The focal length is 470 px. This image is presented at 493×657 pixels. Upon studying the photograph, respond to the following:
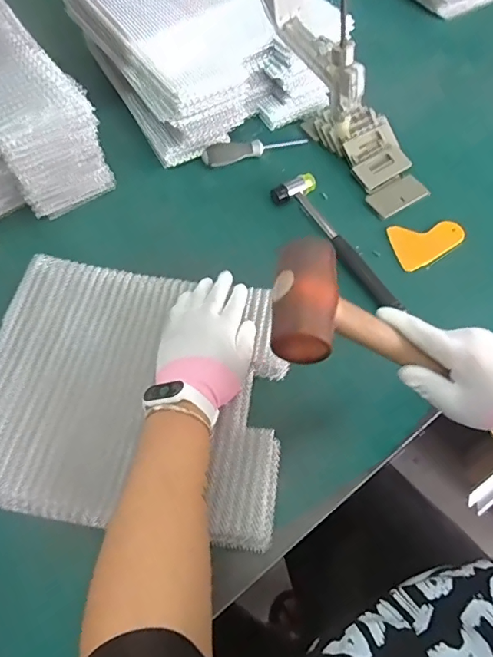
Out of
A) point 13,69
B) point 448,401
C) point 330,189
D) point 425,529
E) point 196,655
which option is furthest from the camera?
point 330,189

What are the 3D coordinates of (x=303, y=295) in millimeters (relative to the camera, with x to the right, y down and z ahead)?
(43, -25, 357)

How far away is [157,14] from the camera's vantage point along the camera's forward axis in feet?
2.178

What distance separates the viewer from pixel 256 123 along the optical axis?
726 millimetres

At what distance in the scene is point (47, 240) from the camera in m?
0.620

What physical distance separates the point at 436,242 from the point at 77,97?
465mm

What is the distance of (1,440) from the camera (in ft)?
1.536

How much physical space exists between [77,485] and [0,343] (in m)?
0.185

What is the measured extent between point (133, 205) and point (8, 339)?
25.1 cm

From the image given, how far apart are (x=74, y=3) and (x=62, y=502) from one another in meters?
0.702

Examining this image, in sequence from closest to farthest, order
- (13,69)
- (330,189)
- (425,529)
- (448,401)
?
(448,401), (13,69), (425,529), (330,189)

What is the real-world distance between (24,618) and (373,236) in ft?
2.050

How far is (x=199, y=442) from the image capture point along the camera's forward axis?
413mm

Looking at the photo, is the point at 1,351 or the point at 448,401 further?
the point at 1,351

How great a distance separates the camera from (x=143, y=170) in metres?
0.668

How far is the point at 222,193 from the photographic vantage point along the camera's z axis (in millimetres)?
665

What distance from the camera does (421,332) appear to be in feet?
1.329

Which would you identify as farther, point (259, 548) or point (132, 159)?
point (132, 159)

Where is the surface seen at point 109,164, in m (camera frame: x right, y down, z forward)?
(-0.189, -0.227, 0.653)

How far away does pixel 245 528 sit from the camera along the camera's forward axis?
0.438m

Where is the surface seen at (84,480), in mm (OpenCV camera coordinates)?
(-160, 150, 465)

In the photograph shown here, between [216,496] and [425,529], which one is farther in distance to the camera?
[425,529]

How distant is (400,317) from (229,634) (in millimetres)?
515
